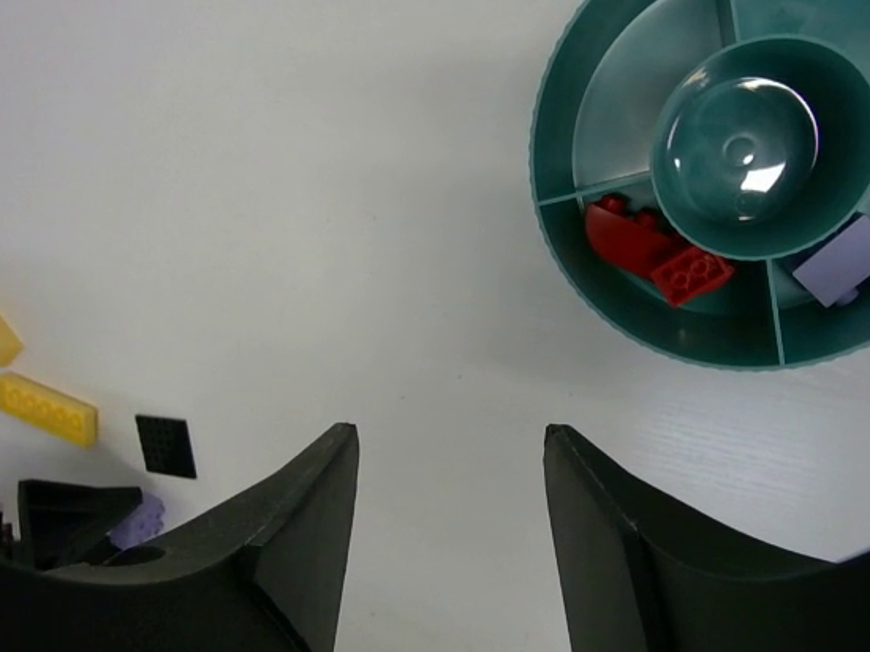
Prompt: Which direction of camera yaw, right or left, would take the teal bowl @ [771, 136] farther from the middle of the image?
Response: left

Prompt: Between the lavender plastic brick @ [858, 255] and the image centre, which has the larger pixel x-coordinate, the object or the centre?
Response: the object

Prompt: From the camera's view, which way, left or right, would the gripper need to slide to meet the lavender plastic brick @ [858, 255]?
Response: right

